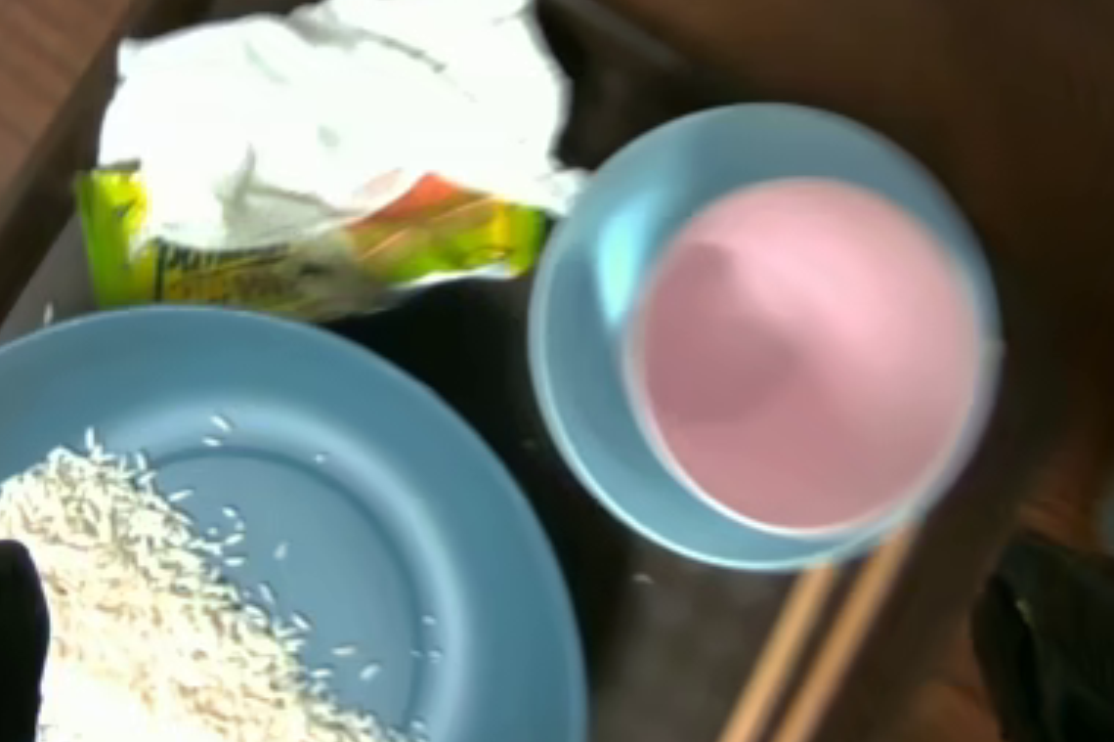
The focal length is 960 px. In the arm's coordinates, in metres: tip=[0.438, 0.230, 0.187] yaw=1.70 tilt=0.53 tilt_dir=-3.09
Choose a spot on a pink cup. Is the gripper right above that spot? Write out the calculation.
Pink cup: at (807, 344)
Going straight down, the gripper lands at: (471, 467)
Offset right in the image ≈ 0.076 m
Offset up in the image ≈ 0.031 m
Image right, in the arm's axes = (cos(yaw), sin(yaw)) = (cos(1.70), sin(1.70)) = (-0.129, 0.992)
Image up, in the arm's axes = (-sin(yaw), cos(yaw)) = (-0.992, -0.129)
Move = offset right · image right + offset up · image up = 0.076 · (-0.129, 0.992) + 0.031 · (-0.992, -0.129) = (-0.041, 0.071) m
Goal = tip + move = (0.438, 0.230) + (-0.041, 0.071) = (0.397, 0.301) m
Length of the move = √((-0.041)² + 0.071²) = 0.082 m
Lined up (within 0.02 m)? 0.082 ≥ 0.02, so no
